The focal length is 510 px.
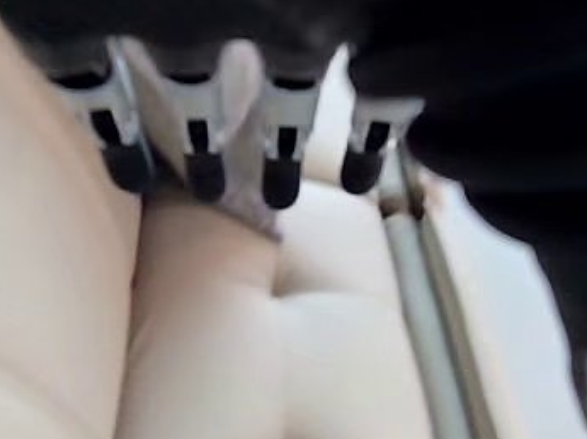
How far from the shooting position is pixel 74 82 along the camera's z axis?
13.3 centimetres

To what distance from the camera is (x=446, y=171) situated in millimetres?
102

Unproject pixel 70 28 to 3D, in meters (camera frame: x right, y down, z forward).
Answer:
(-0.042, -0.035, 0.098)

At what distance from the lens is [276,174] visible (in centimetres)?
19.2

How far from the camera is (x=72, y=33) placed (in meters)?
0.100

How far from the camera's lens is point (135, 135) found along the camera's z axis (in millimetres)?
163

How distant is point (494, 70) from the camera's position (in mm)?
79

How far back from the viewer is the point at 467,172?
0.322ft

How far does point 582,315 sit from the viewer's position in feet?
0.373

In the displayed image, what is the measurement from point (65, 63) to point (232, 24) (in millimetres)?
40

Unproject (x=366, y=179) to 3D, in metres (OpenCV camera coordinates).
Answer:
(0.027, -0.014, 0.195)

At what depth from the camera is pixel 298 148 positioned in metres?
0.182

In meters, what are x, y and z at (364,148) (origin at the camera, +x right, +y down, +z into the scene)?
(0.024, -0.023, 0.174)
